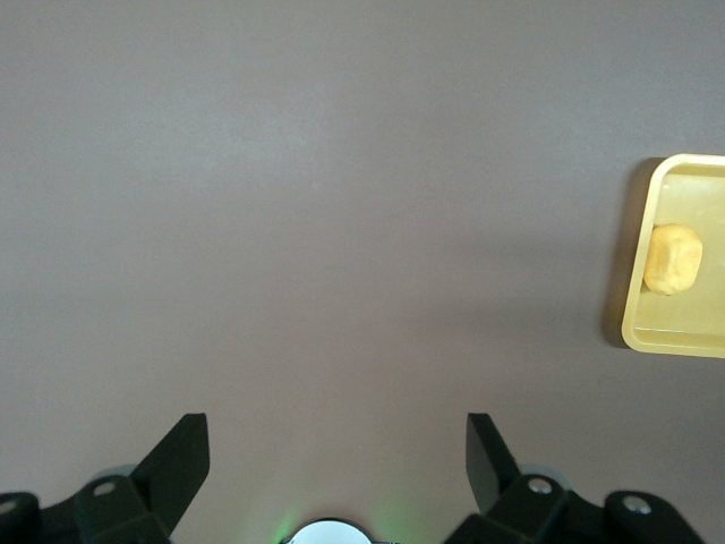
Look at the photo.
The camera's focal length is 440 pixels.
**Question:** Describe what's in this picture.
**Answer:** A lumpy yellow object sits in a pale yellow tray at the right edge of a plain grey surface, with two black gripper fingers and a white rounded shape along the bottom.

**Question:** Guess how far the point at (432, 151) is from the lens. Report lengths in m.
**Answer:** 0.570

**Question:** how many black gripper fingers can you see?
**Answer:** There are two black gripper fingers in view.

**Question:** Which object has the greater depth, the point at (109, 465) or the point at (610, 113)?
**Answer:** point at (109, 465)

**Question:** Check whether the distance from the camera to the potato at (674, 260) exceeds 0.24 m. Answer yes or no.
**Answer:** yes

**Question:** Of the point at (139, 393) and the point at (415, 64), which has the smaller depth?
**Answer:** point at (415, 64)

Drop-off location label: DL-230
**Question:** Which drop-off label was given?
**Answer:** The drop-off label is DL-230.

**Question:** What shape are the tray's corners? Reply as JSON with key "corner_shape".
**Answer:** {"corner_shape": "rounded"}

